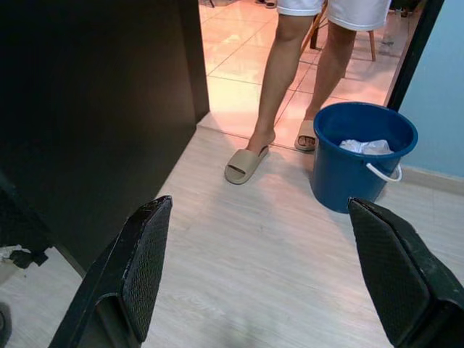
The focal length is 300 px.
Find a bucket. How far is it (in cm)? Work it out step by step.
Pixel: (361, 155)
Endpoints: (315, 155), (399, 161)
Size in pixels = sqrt((399 - 315)^2 + (161 - 155)^2) = 84 px
Physical size ≈ 22.4 cm
Distance = focal length * physical size / size in pixels = 300 * 22.4 / 84 = 80.0 cm
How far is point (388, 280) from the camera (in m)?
0.083
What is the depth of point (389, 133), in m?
0.896
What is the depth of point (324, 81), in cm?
110.7
